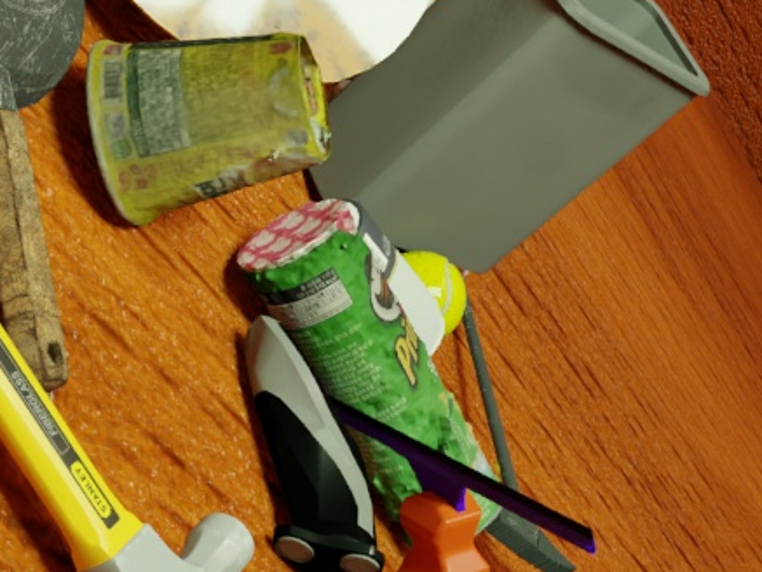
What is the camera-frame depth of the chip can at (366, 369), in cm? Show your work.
Edges: (320, 200), (484, 472)
Actual span parallel to the image plane: about 19.0 cm
Apparent span = sqrt((484 - 320)^2 + (472 - 200)^2) = 318 px
Focal length: about 1600 px
Distance from the camera = focal length * actual span / apparent span = 1600 * 19.0 / 318 = 95.6 cm
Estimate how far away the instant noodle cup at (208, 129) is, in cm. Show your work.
Edges: (89, 127), (329, 127)
Actual span parallel to the image plane: about 12.4 cm
Apparent span = 329 - 89 = 240 px
Distance from the camera = focal length * actual span / apparent span = 1600 * 12.4 / 240 = 82.7 cm
